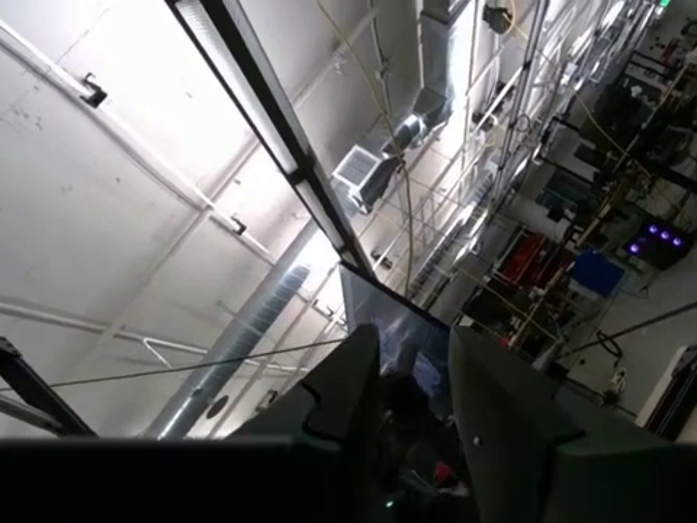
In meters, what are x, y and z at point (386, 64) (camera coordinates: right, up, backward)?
(0.321, 1.623, -3.868)

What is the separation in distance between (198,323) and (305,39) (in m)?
2.235

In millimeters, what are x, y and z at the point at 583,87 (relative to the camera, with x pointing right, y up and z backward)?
(2708, 2003, -5278)

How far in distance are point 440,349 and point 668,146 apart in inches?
191.59

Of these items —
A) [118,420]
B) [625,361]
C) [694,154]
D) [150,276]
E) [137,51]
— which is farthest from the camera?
[694,154]

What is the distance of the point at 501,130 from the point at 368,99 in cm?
224.5

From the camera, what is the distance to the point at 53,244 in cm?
246.2

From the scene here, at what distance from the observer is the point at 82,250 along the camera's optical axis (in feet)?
8.553

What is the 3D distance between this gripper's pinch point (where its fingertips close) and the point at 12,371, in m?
0.994

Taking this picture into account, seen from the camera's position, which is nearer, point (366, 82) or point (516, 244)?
point (366, 82)

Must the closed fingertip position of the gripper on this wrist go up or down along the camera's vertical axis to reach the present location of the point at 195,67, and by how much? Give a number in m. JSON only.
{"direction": "up", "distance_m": 1.058}

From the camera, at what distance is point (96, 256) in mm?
2705

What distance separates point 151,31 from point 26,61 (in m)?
0.561

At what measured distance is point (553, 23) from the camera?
15.987ft

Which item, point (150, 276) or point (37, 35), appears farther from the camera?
point (150, 276)

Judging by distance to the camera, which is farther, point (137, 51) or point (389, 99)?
point (389, 99)

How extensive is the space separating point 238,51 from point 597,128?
447.2 centimetres

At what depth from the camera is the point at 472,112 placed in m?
5.157

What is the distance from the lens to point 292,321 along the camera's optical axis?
4.615 meters

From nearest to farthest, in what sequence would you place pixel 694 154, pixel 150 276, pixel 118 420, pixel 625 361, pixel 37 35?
pixel 37 35 → pixel 150 276 → pixel 118 420 → pixel 625 361 → pixel 694 154

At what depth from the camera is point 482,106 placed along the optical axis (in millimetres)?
5219

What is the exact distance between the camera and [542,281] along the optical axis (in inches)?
199.79

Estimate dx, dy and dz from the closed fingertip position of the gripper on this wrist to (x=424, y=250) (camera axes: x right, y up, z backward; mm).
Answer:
(907, 149, -5530)

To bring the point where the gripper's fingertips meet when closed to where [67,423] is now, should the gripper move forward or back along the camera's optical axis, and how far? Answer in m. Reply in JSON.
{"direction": "forward", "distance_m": 0.726}

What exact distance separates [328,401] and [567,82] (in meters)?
6.175

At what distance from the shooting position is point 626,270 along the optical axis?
4969 mm

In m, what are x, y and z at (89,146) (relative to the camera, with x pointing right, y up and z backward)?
(-1.257, 0.561, -2.338)
